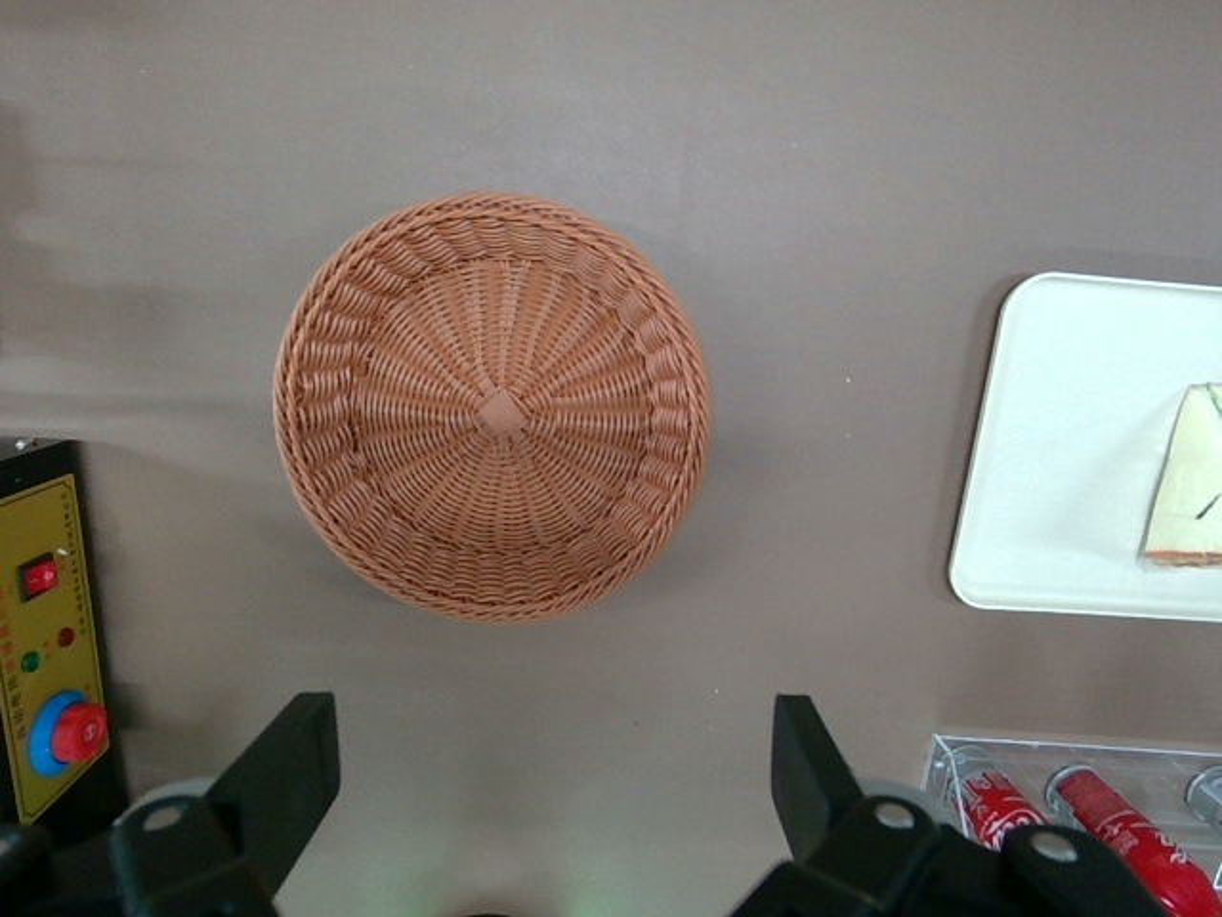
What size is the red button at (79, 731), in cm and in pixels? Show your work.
Actual size ≈ 4.1 cm
Edge pixels: (79, 702), (79, 761)
Apparent size = 761 − 702 = 59 px
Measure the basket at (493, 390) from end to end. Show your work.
Actual size ≈ 28.9 cm
Edge pixels: (275, 406), (707, 406)
Apparent size = 707 − 275 = 432 px
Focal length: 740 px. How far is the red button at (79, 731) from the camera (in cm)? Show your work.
Distance = focal length × actual size / apparent size = 740 × 4.1 / 59 = 51.4 cm
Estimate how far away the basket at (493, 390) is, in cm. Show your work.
Distance = focal length × actual size / apparent size = 740 × 28.9 / 432 = 49.5 cm
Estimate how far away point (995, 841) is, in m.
0.546
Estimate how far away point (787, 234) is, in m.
0.532
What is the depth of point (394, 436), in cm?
54.4
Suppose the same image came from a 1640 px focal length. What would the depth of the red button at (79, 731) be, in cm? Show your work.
Distance = focal length × actual size / apparent size = 1640 × 4.1 / 59 = 114.0 cm
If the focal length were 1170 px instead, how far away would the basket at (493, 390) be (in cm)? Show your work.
Distance = focal length × actual size / apparent size = 1170 × 28.9 / 432 = 78.3 cm
